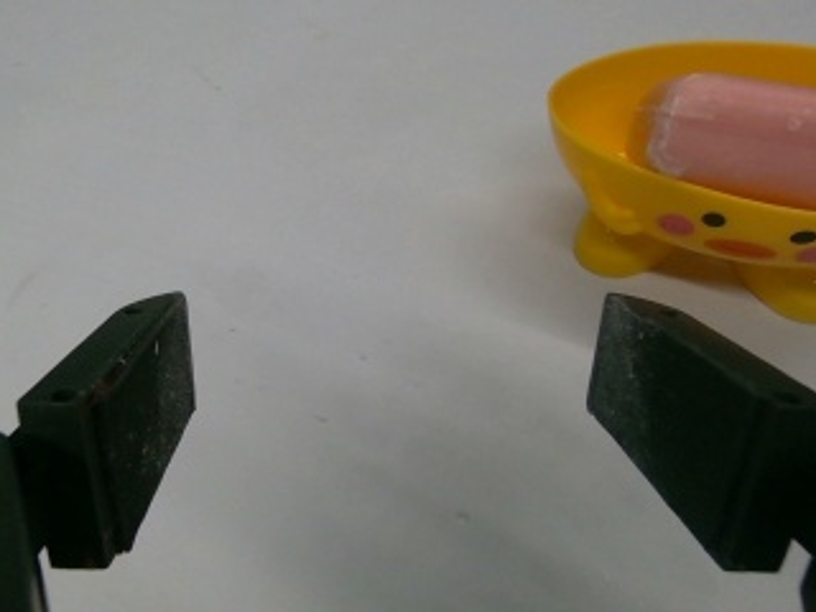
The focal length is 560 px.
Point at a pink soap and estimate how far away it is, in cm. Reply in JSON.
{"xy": [781, 144], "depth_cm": 13.8}
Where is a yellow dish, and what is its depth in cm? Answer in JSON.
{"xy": [638, 197], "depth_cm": 16.2}
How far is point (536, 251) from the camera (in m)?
0.215
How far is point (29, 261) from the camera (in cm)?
25.7
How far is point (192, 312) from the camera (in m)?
0.225
